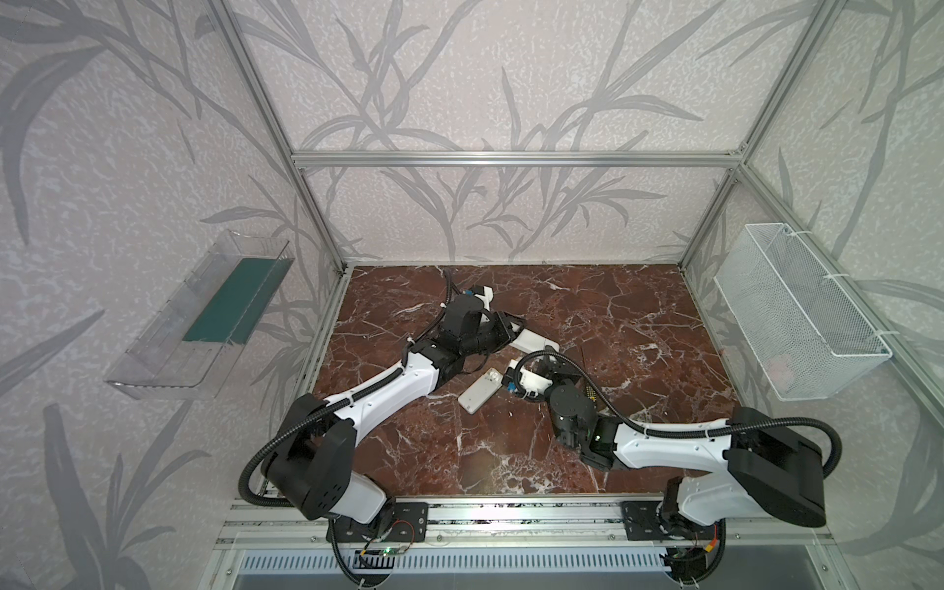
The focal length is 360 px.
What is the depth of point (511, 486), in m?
0.804
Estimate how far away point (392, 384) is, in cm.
53.3
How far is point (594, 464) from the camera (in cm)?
61.7
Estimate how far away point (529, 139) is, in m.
0.962
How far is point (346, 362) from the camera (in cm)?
101.2
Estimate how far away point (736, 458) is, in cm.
44.5
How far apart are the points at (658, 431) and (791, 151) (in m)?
0.756
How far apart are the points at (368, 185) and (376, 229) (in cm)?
16.6
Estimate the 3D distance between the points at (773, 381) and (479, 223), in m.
0.861
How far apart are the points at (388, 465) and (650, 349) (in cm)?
75.8
